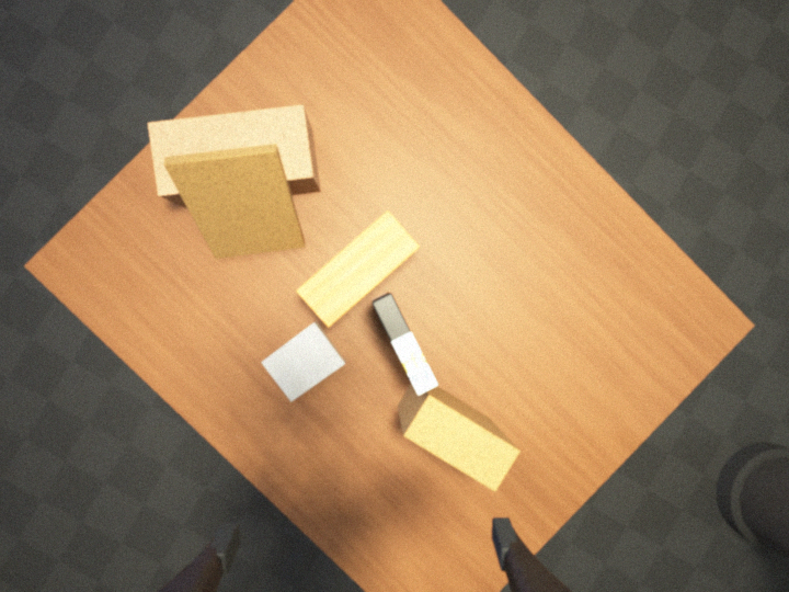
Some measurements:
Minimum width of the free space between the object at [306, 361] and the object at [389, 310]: 4 cm
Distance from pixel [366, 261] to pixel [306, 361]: 11 cm
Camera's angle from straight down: 3 deg
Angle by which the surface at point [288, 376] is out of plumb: 74 deg
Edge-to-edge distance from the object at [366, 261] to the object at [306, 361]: 1 cm
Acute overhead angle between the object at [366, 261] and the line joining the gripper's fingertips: 40 deg
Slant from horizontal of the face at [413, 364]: 0 deg
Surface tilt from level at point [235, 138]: 0 deg
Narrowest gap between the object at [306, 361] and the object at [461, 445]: 6 cm
